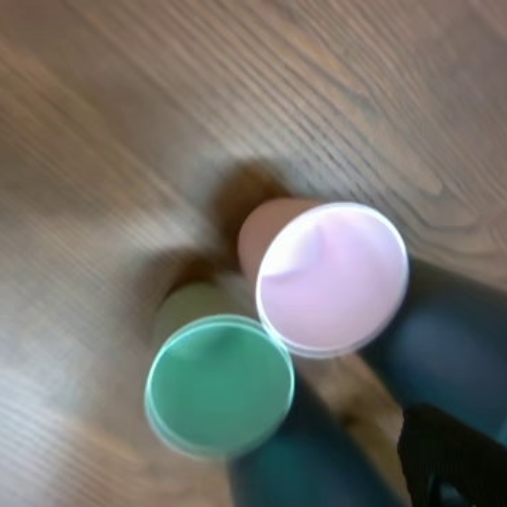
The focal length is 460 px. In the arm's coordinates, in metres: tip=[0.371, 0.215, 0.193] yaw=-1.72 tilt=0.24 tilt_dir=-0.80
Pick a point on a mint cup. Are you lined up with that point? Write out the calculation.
Mint cup: pixel (220, 379)
Going straight down, the gripper lands at: (147, 225)
Error right in the image ~ 0.040 m
Error up in the image ~ -0.084 m
Image right, in the arm's axes = (cos(yaw), sin(yaw)) = (cos(-1.72), sin(-1.72)) = (-0.149, -0.989)
Image up, in the arm's axes = (-sin(yaw), cos(yaw)) = (0.989, -0.149)
Move = error right * image right + error up * image up = 0.040 * (-0.149, -0.989) + (-0.084) * (0.989, -0.149) = (-0.089, -0.027) m
Target = tip + move = (0.371, 0.215) + (-0.089, -0.027) = (0.282, 0.188) m
Distance to move = sqrt((-0.089)**2 + (-0.027)**2) = 0.093 m
Lined up (within 0.02 m)? 0.093 >= 0.02, so no
